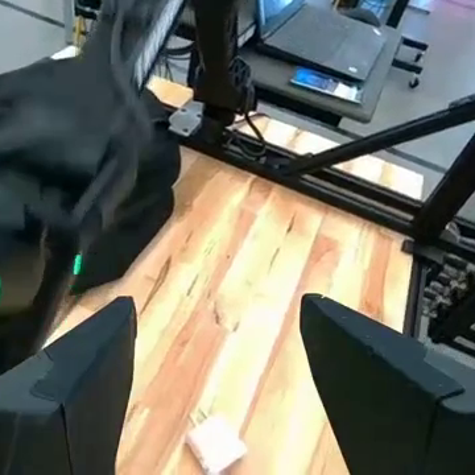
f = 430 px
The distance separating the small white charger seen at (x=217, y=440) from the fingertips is 35.9 cm.
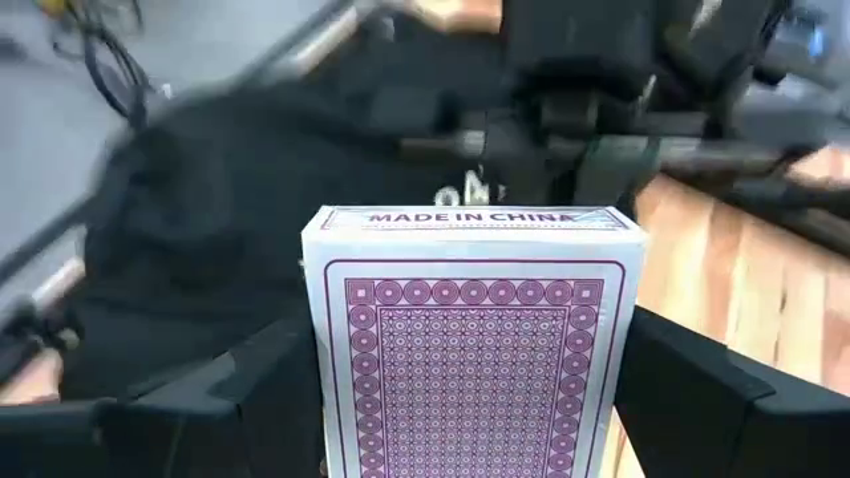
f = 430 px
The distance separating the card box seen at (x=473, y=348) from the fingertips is 2.1 cm.
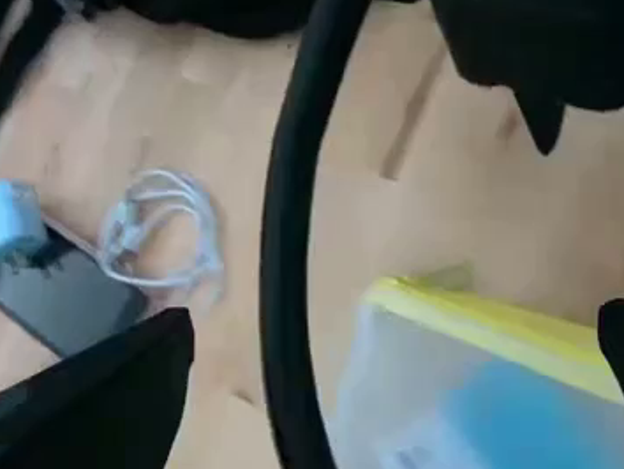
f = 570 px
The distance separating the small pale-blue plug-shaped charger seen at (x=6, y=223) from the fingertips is 36.9 cm.
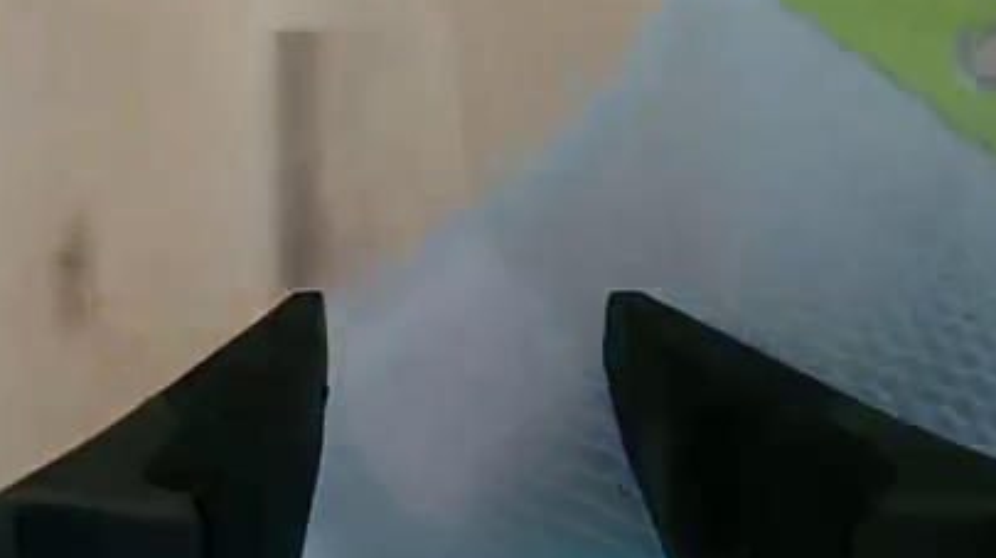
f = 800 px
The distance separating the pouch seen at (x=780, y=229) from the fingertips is 9.5 cm.
